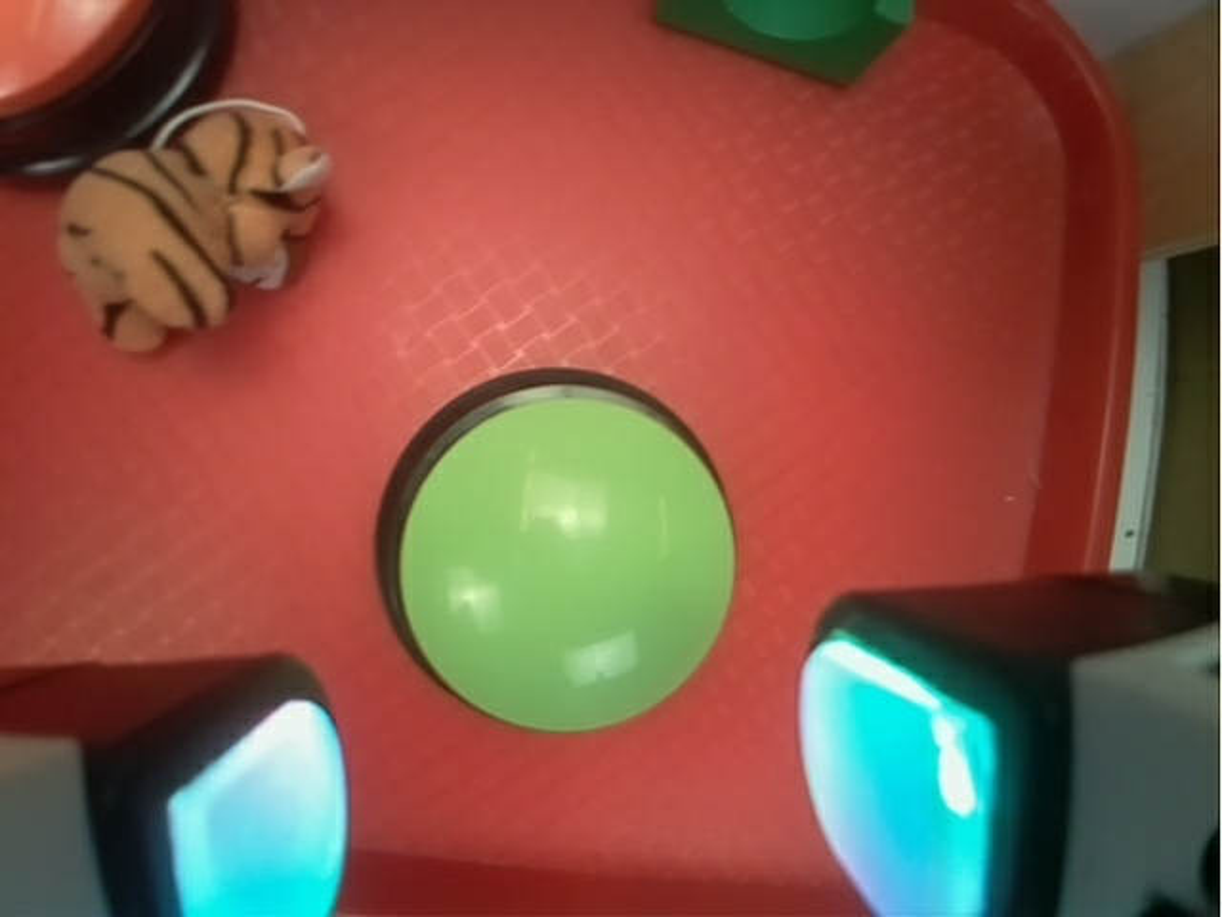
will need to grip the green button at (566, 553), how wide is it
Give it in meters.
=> ~0.07 m
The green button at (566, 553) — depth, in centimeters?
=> ~13 cm
